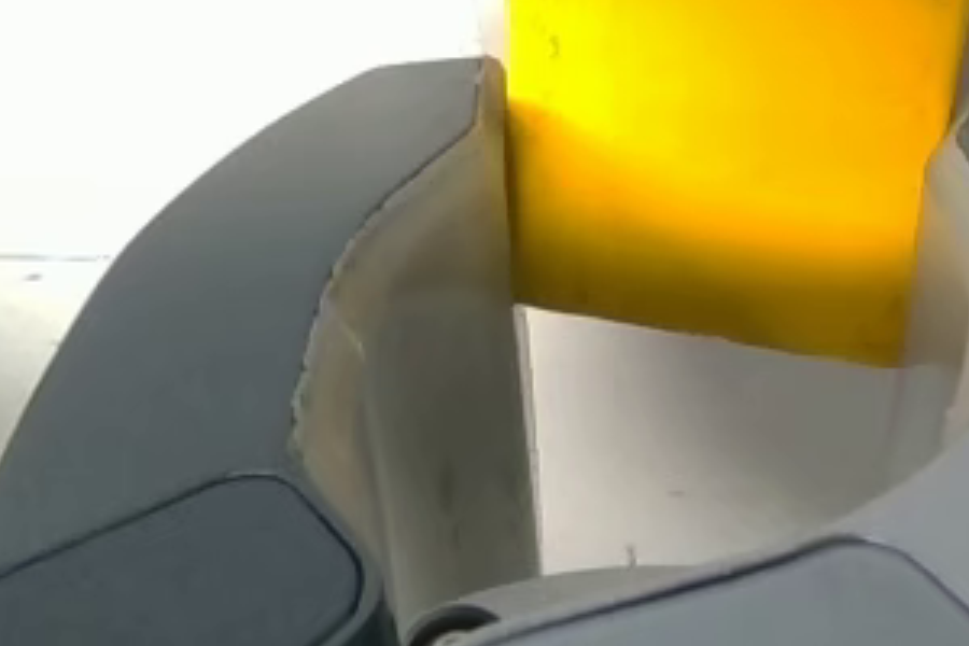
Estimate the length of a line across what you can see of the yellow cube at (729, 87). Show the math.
Physical span ≈ 3.8 cm
Edges: (507, 60), (946, 115)
Span in the image = √((946 - 507)² + (115 - 60)²) = 442 px
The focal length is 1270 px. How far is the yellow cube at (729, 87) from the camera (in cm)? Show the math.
Distance from the camera = focal length · physical span / span in the image = 1270 · 3.8 / 442 = 10.9 cm
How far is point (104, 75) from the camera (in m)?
0.224
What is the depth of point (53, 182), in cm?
23.8
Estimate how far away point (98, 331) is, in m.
0.089
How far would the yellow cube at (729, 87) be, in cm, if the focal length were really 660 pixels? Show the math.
Distance from the camera = focal length · physical span / span in the image = 660 · 3.8 / 442 = 5.7 cm
